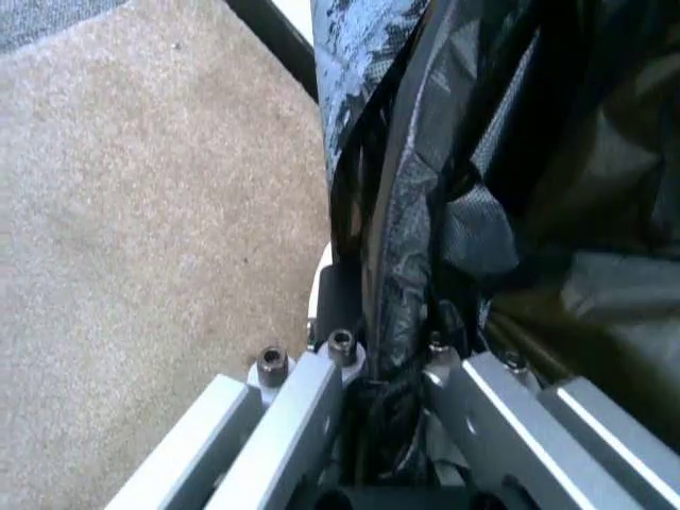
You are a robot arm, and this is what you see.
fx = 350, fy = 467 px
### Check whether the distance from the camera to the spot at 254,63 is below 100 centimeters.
yes

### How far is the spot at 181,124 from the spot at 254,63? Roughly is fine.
15 centimeters

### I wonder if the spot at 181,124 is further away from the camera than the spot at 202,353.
yes

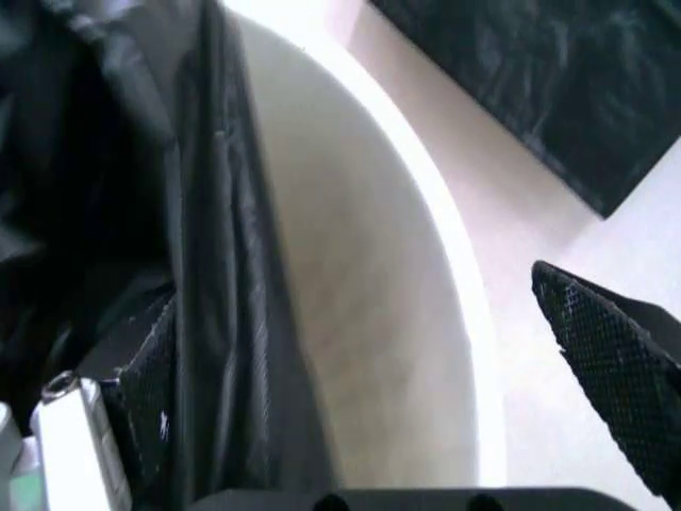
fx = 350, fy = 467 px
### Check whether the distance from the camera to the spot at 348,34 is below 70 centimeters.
yes

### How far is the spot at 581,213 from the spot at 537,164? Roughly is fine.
6 centimeters

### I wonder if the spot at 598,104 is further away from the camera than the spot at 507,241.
no

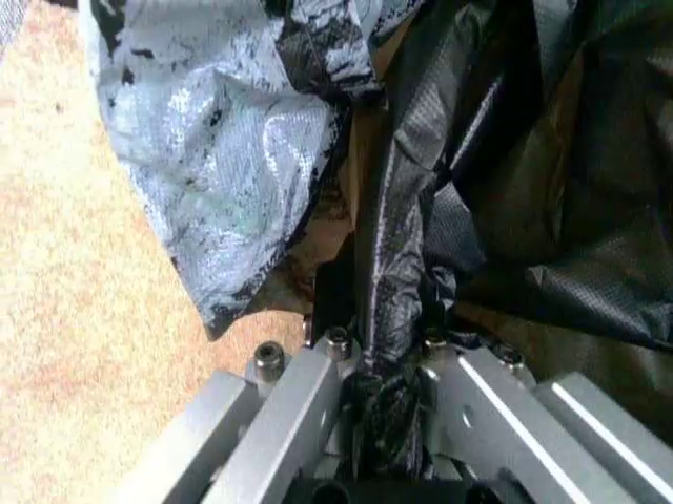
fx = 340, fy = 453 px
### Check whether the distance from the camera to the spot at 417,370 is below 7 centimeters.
no

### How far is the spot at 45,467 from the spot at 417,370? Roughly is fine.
37 centimeters

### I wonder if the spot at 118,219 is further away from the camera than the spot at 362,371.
yes

